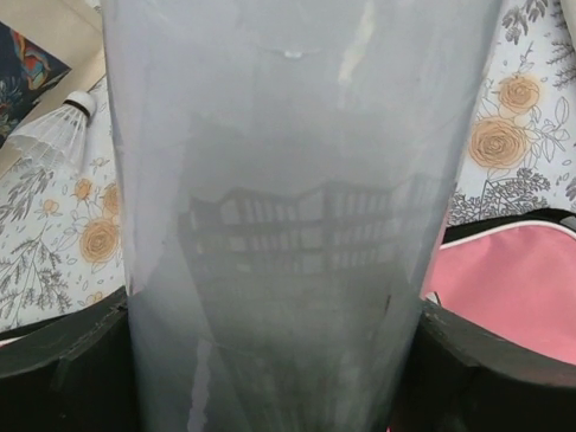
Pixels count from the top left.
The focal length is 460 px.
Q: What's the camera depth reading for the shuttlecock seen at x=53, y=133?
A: 38.7 cm
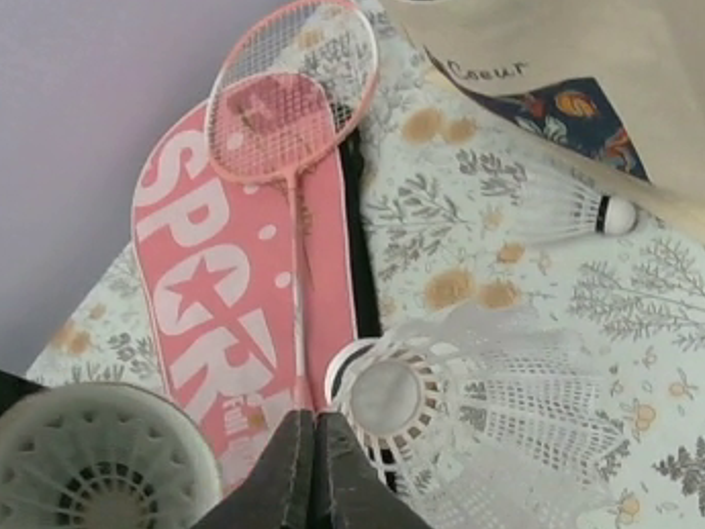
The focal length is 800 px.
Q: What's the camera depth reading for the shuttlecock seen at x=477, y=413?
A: 55.6 cm
